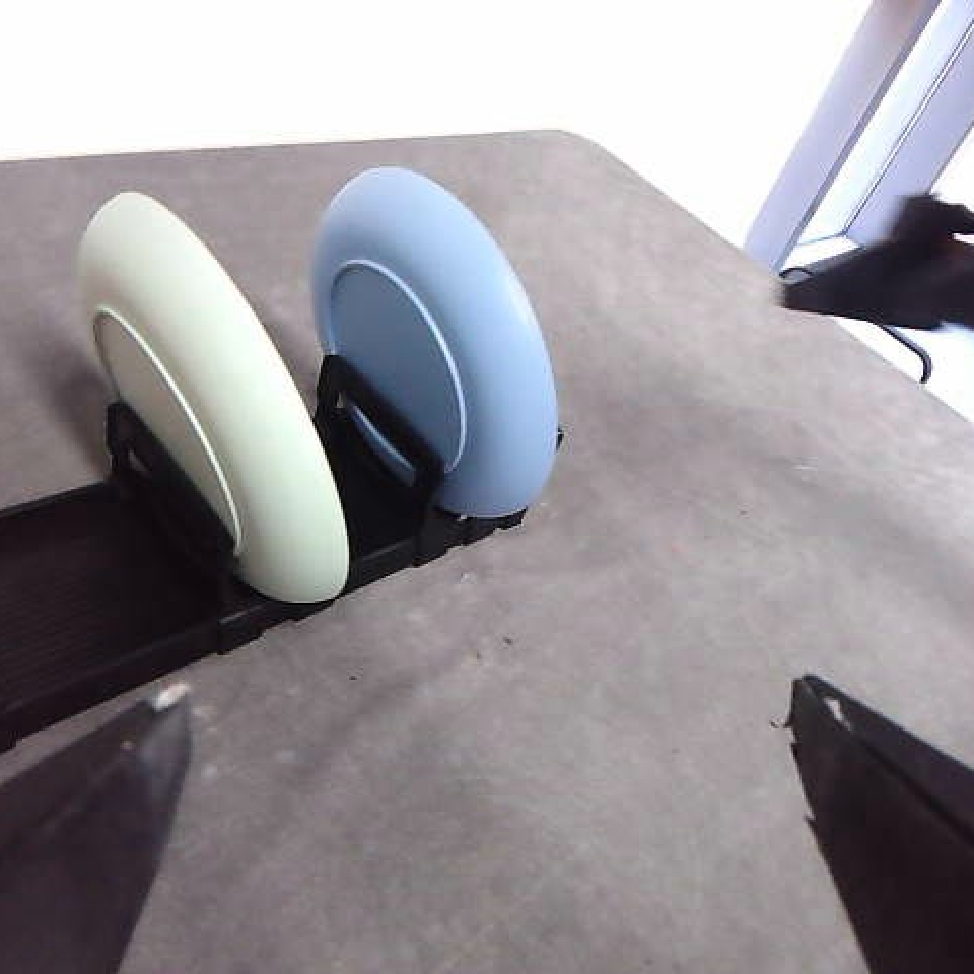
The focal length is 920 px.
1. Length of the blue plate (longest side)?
17.5 centimetres
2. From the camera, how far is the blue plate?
42.8 centimetres
